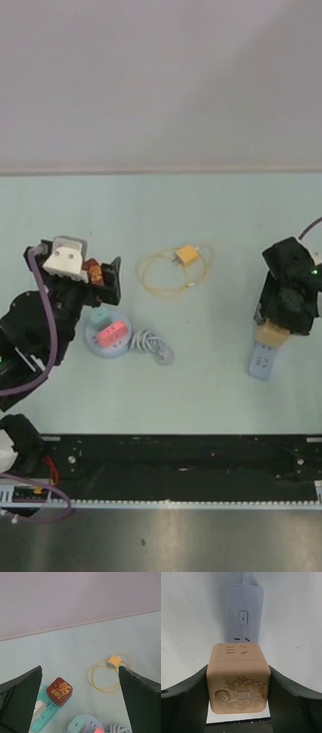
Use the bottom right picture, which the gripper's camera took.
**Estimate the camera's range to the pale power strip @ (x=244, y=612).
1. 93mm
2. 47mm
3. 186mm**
3.

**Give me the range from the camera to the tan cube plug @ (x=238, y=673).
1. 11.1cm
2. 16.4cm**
1.

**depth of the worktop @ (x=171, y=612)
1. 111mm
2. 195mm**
2.

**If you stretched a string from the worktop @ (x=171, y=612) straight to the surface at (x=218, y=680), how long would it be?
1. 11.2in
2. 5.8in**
2.

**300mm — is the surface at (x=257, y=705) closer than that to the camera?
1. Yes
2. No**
1.

